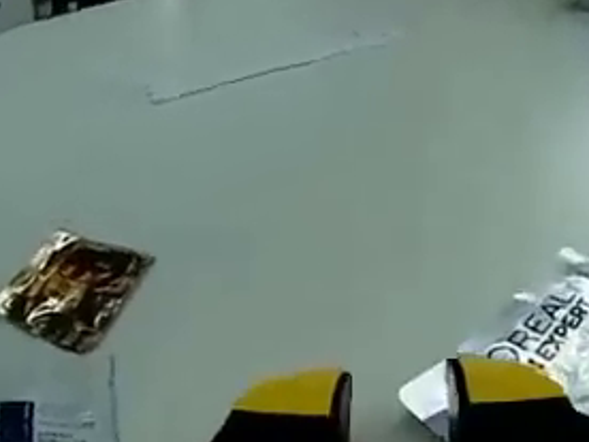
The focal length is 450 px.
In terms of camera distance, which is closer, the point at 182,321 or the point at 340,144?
the point at 182,321

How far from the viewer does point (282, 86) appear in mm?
366

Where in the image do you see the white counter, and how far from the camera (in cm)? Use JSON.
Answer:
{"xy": [346, 133], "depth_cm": 29.5}

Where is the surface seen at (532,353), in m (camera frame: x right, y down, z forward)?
(0.084, 0.052, 0.145)

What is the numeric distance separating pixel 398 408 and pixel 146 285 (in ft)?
0.388

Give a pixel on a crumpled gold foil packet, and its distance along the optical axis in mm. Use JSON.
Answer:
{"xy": [75, 287], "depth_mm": 193}

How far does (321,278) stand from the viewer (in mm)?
193

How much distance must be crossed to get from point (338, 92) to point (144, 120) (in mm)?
156

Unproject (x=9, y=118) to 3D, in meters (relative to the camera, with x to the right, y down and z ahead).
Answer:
(-0.273, -0.080, 0.355)

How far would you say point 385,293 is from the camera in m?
0.183

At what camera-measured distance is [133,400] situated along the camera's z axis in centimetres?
14.9

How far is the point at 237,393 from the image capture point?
0.151m

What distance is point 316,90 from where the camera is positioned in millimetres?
354

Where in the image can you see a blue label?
(13, 428)

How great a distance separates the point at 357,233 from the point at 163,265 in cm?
9.3

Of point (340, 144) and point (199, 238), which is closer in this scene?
point (199, 238)

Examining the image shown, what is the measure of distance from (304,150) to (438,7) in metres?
0.494

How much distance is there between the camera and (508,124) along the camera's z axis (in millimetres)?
292

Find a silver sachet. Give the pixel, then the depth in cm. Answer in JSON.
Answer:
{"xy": [560, 336], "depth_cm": 14.7}

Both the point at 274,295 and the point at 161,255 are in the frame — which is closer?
the point at 274,295

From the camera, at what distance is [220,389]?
0.153 meters
